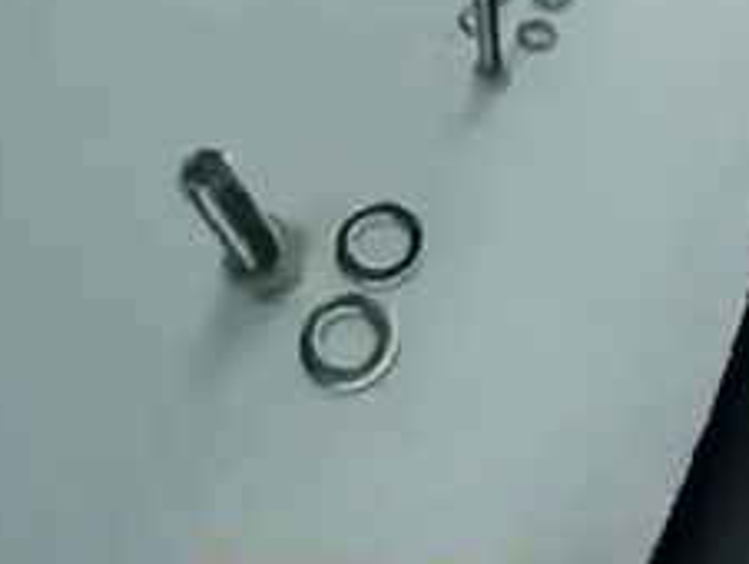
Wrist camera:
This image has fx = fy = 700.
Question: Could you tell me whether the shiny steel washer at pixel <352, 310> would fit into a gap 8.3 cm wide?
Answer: yes

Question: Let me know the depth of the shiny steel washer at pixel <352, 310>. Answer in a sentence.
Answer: The shiny steel washer at pixel <352, 310> sits about 25.7 cm away.

